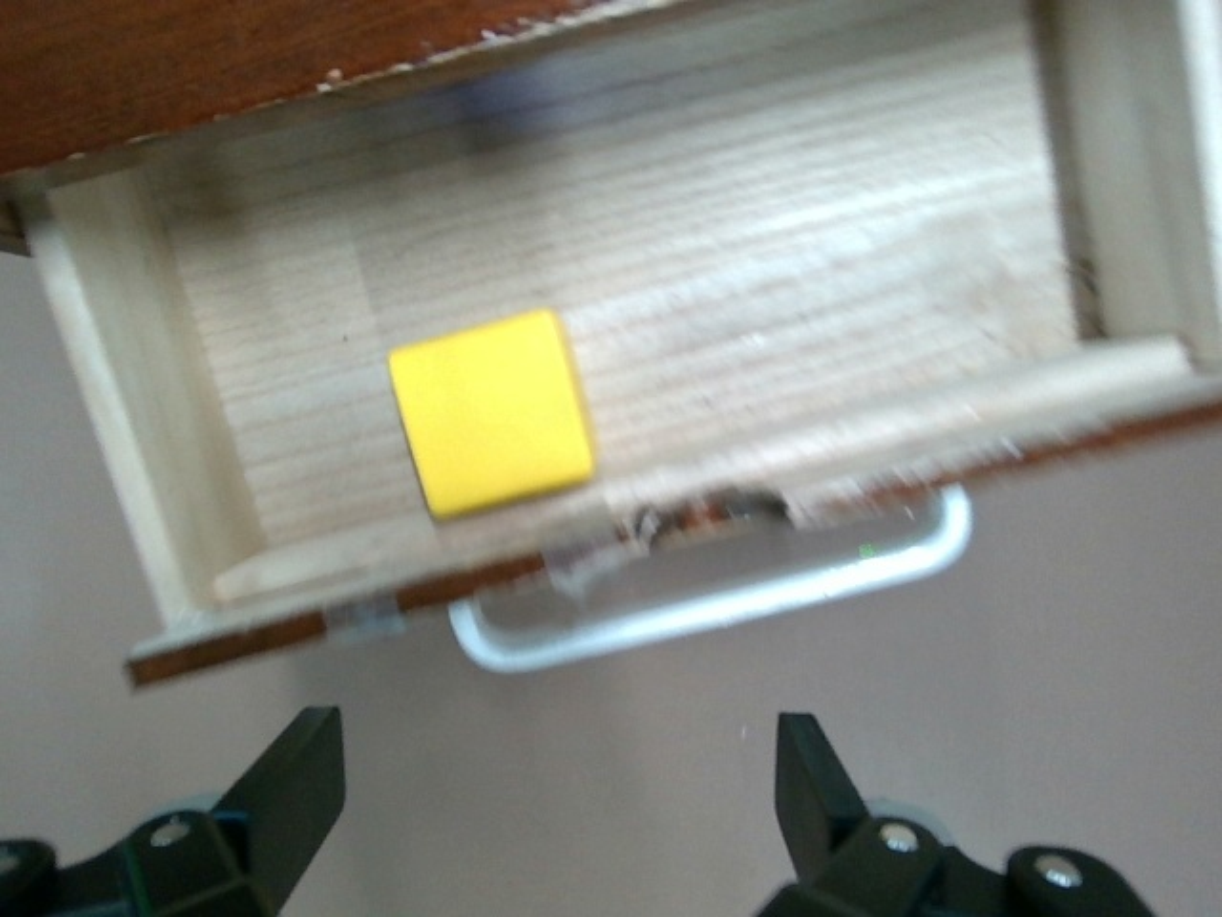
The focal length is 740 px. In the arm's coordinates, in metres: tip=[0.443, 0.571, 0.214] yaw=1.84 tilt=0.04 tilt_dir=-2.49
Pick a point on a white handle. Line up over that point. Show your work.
White handle: pixel (701, 602)
Going straight down, the gripper lands at: (583, 631)
Gap right in the picture: about 0.038 m
Gap up in the picture: about 0.008 m
Picture right, in the arm's axes = (cos(yaw), sin(yaw)) = (cos(1.84), sin(1.84)) = (-0.266, 0.964)
Picture up, in the arm's axes = (-sin(yaw), cos(yaw)) = (-0.964, -0.266)
Move = gap right * picture right + gap up * picture up = 0.038 * (-0.266, 0.964) + 0.008 * (-0.964, -0.266) = (-0.018, 0.035) m
Target = tip + move = (0.443, 0.571) + (-0.018, 0.035) = (0.425, 0.606) m
Distance to move = sqrt((-0.018)^2 + 0.035^2) = 0.039 m
Lined up before moving (within 0.02 m)? 0.039 >= 0.02, so no
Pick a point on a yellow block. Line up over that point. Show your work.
Yellow block: pixel (489, 392)
Going straight down, the gripper lands at: (583, 631)
Gap right in the picture: about -0.025 m
Gap up in the picture: about 0.075 m
Picture right, in the arm's axes = (cos(yaw), sin(yaw)) = (cos(1.84), sin(1.84)) = (-0.266, 0.964)
Picture up, in the arm's axes = (-sin(yaw), cos(yaw)) = (-0.964, -0.266)
Move = gap right * picture right + gap up * picture up = -0.025 * (-0.266, 0.964) + 0.075 * (-0.964, -0.266) = (-0.066, -0.044) m
Target = tip + move = (0.443, 0.571) + (-0.066, -0.044) = (0.377, 0.527) m
Distance to move = sqrt((-0.066)^2 + (-0.044)^2) = 0.079 m
Lined up before moving (within 0.02 m)? 0.079 >= 0.02, so no
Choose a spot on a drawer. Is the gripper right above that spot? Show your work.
Drawer: pixel (860, 253)
Going straight down, the gripper lands at: (583, 631)
Gap right in the picture: about 0.094 m
Gap up in the picture: about 0.122 m
Picture right, in the arm's axes = (cos(yaw), sin(yaw)) = (cos(1.84), sin(1.84)) = (-0.266, 0.964)
Picture up, in the arm's axes = (-sin(yaw), cos(yaw)) = (-0.964, -0.266)
Move = gap right * picture right + gap up * picture up = 0.094 * (-0.266, 0.964) + 0.122 * (-0.964, -0.266) = (-0.143, 0.058) m
Target = tip + move = (0.443, 0.571) + (-0.143, 0.058) = (0.300, 0.629) m
Distance to move = sqrt((-0.143)^2 + 0.058^2) = 0.154 m
Lined up (within 0.02 m)? 0.154 >= 0.02, so no
